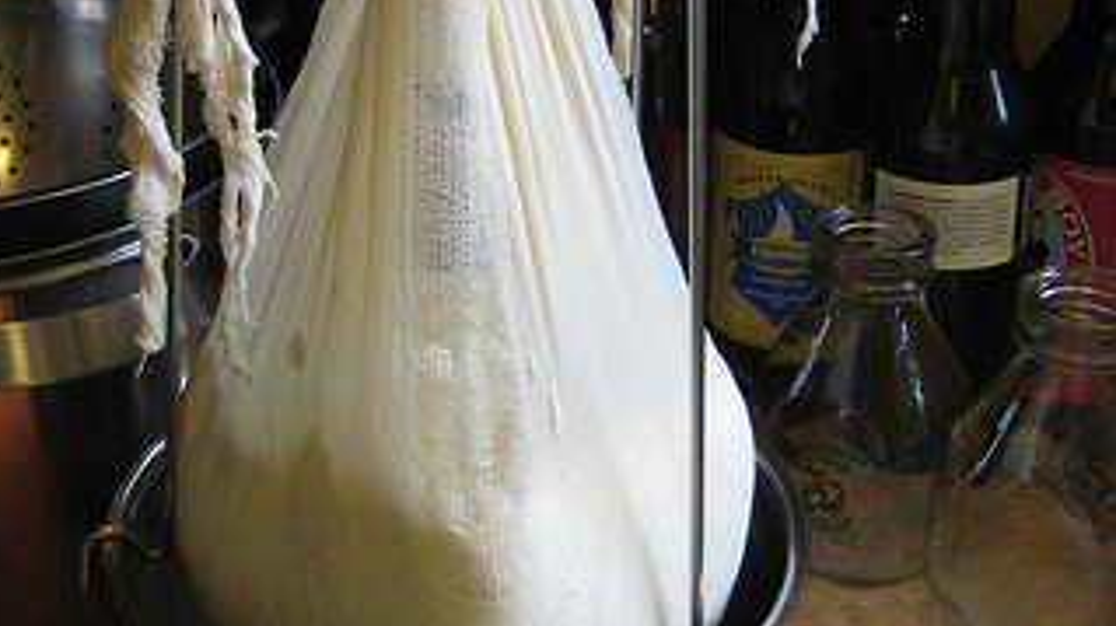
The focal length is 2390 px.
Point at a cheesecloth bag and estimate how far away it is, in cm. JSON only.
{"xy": [418, 194], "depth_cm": 63.4}
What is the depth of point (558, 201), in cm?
64.8
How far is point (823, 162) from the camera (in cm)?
94.3
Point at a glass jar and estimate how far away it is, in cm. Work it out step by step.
Position in the image: (865, 393)
Endpoints: (862, 582), (869, 204)
Size in the image = sqrt((869 - 862)^2 + (582 - 204)^2) = 378 px
Physical size: about 14.3 cm
Depth = focal length * physical size / size in the image = 2390 * 14.3 / 378 = 90.4 cm
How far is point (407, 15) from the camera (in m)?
0.628
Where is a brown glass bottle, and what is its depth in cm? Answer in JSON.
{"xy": [788, 120], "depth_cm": 96.8}
